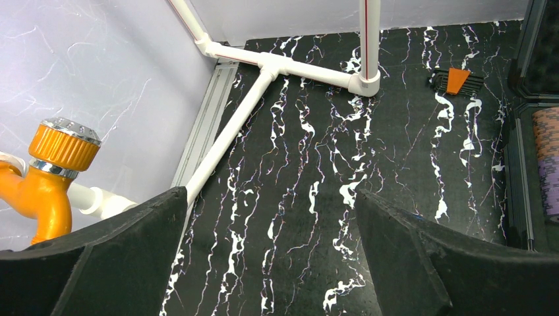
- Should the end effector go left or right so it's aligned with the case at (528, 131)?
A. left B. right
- B
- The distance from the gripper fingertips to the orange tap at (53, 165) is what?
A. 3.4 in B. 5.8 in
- B
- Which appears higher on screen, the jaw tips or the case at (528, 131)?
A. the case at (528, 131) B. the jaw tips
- A
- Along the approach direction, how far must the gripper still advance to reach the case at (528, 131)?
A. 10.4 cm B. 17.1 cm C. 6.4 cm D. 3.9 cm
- B
